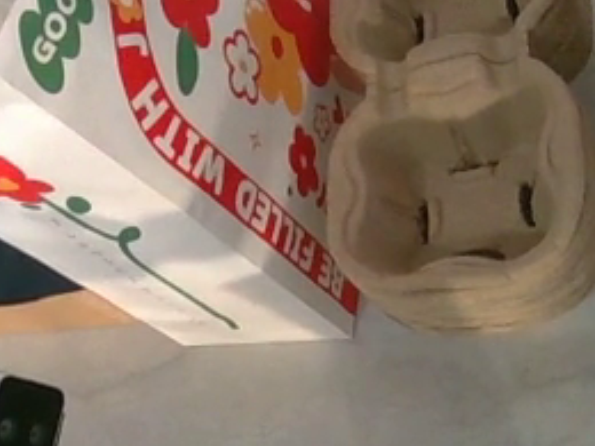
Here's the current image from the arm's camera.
**Pixel (117, 5) further away than pixel (486, 321)?**
no

**camera to the white flower-printed bag at (101, 35) distance pls
I need it in millimetres. Digits only.**
321

**Would you say pixel (170, 88) or pixel (484, 69) is farther from the camera?**
pixel (484, 69)

**Looking at this photo, what's the depth of pixel (268, 241) in millimetres? Digits only.**
417

**Could you estimate how far pixel (559, 298) is from the camera in millimetres? Digits only.**
393

**What is the distance between the camera and pixel (419, 373) in millimetres? Digits only.**
461

**How long would a straight line from the white flower-printed bag at (101, 35) to pixel (170, 88) be in millimetres? Digits only.**
41

